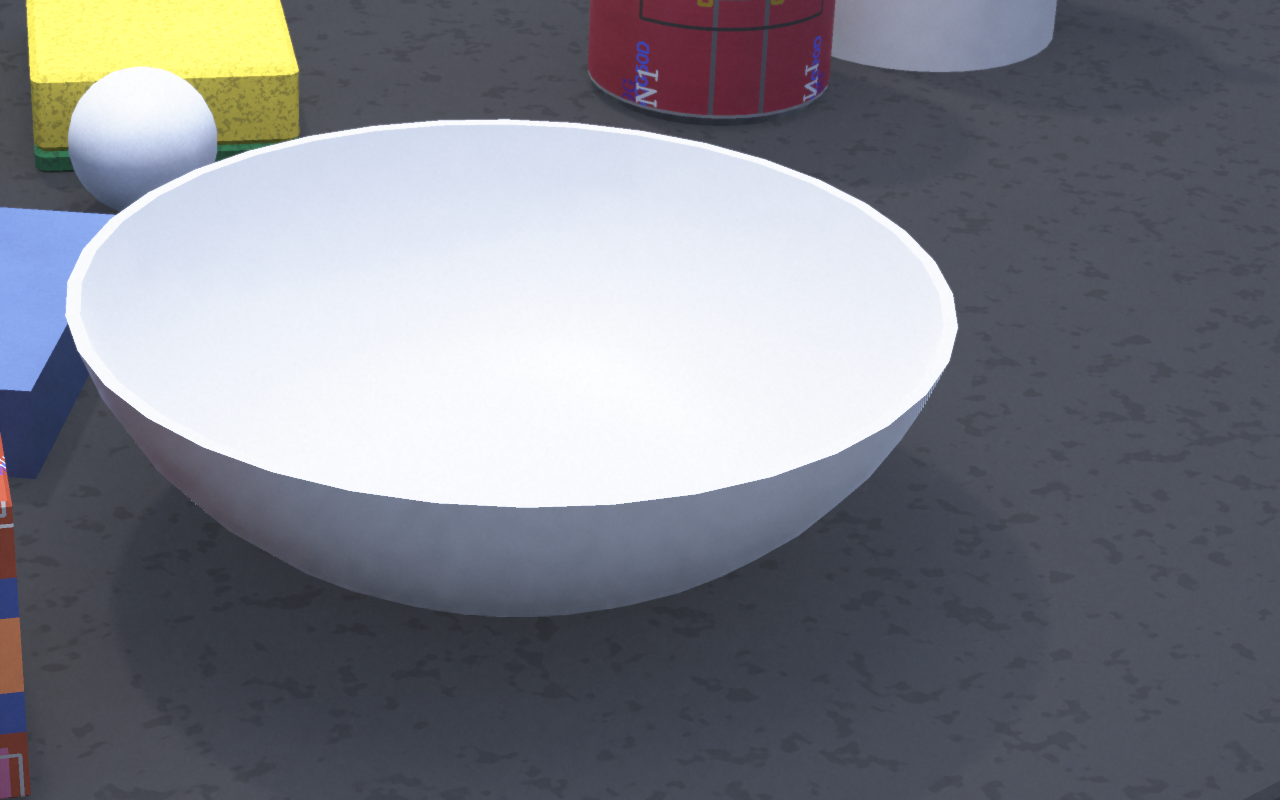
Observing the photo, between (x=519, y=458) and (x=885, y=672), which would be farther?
(x=519, y=458)

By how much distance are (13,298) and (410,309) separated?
9.4 cm

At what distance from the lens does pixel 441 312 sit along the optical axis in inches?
28.08

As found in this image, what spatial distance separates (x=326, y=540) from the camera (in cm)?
57.3

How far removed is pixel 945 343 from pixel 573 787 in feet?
0.421

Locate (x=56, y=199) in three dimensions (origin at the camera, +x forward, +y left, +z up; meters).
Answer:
(0.805, 0.160, 0.055)

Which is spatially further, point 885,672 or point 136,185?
point 136,185

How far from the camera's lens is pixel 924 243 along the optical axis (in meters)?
0.804

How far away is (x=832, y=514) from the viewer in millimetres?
669

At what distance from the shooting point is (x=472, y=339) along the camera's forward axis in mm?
712

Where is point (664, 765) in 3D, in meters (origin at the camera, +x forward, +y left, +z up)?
(0.578, -0.005, -0.072)

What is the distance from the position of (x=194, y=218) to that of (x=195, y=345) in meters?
0.032

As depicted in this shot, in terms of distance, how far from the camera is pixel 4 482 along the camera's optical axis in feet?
1.757

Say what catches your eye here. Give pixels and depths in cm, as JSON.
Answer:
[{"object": "bowl", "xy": [510, 356], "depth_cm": 71.1}, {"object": "ball", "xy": [139, 134], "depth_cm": 77.3}]

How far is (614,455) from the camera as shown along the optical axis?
681 millimetres

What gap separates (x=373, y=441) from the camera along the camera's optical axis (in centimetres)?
68.2

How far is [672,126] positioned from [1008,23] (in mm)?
123
